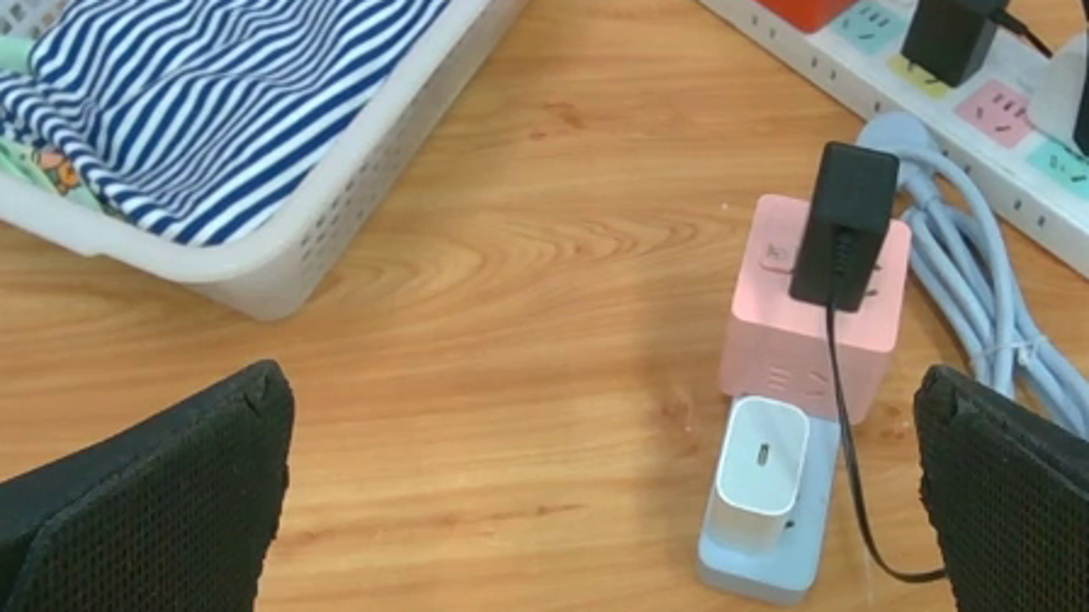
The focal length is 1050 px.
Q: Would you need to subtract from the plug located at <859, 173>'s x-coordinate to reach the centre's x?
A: Yes
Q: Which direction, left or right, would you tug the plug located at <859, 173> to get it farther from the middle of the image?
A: Right
